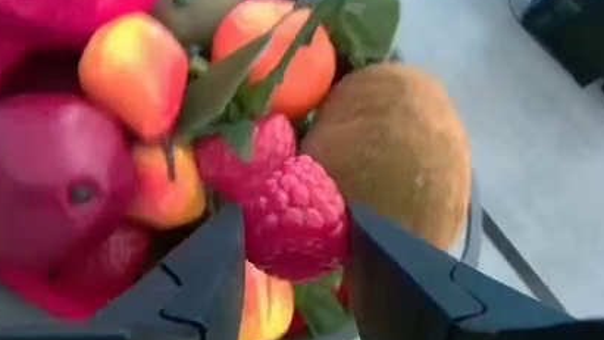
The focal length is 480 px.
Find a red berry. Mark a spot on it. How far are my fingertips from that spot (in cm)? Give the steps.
Where the fingertips would meet: at (304, 228), depth ≈ 10.9 cm
Red berry: at (294, 203), depth ≈ 10.0 cm
Forward = object depth - fingertip depth = 10.0 - 10.9 = -0.9 cm
Right of the fingertips ≈ -0.3 cm
Down from the fingertips ≈ -0.7 cm
Total distance = sqrt(forward^2 + right^2 + down^2) = sqrt((-0.9)^2 + (-0.3)^2 + (-0.7)^2) = 1.2 cm
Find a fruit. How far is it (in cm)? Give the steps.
Pixel: (134, 61)
Edges: (92, 36), (180, 103)
Size in pixels = sqrt((180 - 92)^2 + (103 - 36)^2) = 111 px
True size ≈ 3.0 cm
Depth = focal length * true size / size in pixels = 480 * 3.0 / 111 = 13.0 cm
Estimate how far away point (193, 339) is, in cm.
5.6
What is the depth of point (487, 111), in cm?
197.2
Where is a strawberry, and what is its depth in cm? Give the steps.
Pixel: (228, 172)
Edges: (202, 176), (296, 143)
Size in pixels = sqrt((296 - 202)^2 + (176 - 143)^2) = 100 px
True size ≈ 3.1 cm
Depth = focal length * true size / size in pixels = 480 * 3.1 / 100 = 14.9 cm
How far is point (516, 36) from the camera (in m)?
2.323
